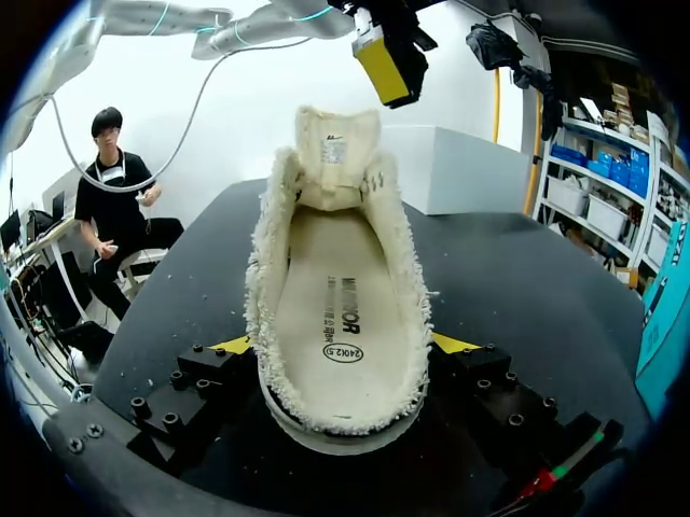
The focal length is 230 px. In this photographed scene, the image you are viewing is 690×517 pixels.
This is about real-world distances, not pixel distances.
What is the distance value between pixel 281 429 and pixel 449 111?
185.4cm

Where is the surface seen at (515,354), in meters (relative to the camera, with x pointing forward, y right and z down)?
(0.109, 0.112, 0.066)

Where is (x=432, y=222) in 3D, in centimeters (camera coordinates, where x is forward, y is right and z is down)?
(31.2, 12.5, -4.8)

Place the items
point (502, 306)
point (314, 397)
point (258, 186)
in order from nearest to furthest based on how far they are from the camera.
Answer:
point (314, 397)
point (502, 306)
point (258, 186)

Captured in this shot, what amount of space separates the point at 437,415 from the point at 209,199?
1601 mm

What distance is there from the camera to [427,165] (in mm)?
312

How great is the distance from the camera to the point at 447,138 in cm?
28.3

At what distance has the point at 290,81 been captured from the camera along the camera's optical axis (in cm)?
102.6

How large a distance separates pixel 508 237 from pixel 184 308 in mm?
402

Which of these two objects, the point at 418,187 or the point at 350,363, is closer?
the point at 350,363

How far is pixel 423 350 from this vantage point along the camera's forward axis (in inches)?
3.06

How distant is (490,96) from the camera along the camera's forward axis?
1.22 meters

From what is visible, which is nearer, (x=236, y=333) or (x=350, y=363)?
(x=350, y=363)

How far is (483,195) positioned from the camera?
0.35 meters

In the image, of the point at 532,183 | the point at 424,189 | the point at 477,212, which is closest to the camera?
the point at 424,189

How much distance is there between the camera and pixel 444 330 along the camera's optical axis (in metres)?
0.14

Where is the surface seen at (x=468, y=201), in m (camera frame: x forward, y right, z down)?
(0.351, 0.213, -0.094)

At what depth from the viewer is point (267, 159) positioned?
1.25 metres

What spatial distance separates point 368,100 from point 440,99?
0.56 meters

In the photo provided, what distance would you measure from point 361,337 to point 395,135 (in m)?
0.40

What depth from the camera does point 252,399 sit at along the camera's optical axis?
88 mm

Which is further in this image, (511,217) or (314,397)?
(511,217)

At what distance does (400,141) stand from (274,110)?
1117 mm
